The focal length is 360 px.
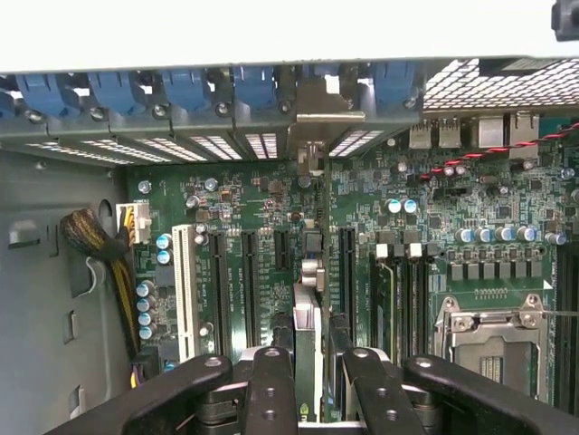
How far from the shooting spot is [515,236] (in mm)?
230

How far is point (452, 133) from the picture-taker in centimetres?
21.0

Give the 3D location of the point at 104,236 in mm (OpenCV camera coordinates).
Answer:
(-84, 7, 162)

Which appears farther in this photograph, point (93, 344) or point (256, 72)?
point (93, 344)

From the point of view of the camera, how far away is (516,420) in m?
0.077

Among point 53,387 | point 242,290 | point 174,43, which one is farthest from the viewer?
point 242,290

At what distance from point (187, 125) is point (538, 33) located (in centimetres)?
9.6

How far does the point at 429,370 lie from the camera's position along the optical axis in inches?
3.84

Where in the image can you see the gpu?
(309,313)

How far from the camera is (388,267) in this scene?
8.53 inches

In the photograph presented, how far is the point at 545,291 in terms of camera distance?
0.234 m

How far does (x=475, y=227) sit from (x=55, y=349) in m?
0.243

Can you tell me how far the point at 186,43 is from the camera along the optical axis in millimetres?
73

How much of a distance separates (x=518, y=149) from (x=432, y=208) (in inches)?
2.25

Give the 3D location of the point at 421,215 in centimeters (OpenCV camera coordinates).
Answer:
(8.5, -0.4, 22.8)

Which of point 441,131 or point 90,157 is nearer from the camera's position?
point 90,157

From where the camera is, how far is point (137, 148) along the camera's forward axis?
14.8 centimetres

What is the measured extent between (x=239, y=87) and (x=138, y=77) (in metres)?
0.031
